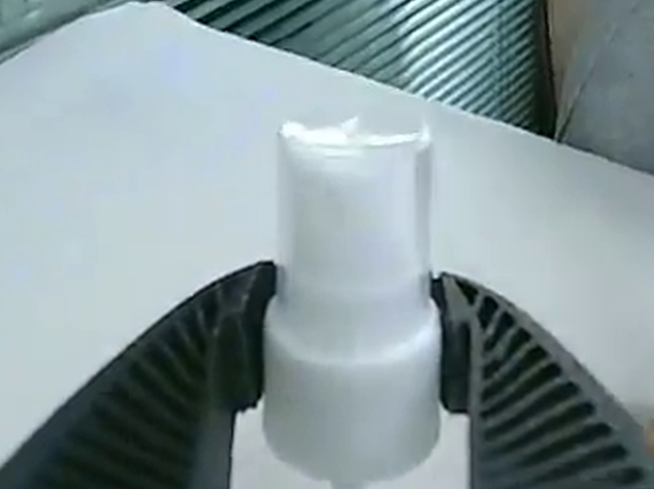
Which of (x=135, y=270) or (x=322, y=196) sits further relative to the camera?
(x=135, y=270)

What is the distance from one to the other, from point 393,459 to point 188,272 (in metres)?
0.392

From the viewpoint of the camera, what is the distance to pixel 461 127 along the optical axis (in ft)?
1.984

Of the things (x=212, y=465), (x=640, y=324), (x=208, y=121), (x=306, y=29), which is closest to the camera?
(x=212, y=465)

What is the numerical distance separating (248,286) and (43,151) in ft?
1.740

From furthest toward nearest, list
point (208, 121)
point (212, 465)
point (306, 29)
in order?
point (306, 29), point (208, 121), point (212, 465)

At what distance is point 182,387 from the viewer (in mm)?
107

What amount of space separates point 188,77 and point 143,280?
232 mm

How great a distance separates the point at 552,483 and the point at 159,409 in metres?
0.043

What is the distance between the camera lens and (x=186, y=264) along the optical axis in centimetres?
52.1

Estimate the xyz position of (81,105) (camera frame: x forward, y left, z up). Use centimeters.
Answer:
(67.0, 18.0, 10.2)

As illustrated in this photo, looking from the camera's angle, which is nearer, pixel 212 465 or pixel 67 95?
pixel 212 465

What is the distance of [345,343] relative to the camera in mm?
124

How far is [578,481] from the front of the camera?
0.090 meters

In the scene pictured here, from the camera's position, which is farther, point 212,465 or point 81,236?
point 81,236

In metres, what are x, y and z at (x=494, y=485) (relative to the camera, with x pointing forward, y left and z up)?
(0.091, -0.017, -0.024)

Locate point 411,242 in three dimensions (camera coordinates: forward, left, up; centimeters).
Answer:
(12.2, -1.1, 0.0)

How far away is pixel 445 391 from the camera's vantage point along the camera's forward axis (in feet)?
0.425

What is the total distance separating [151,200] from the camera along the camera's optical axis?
0.571 meters

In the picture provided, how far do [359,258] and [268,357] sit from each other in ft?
0.069

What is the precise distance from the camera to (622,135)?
20.93 inches

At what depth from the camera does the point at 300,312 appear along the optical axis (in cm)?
12.5

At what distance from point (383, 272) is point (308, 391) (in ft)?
0.066
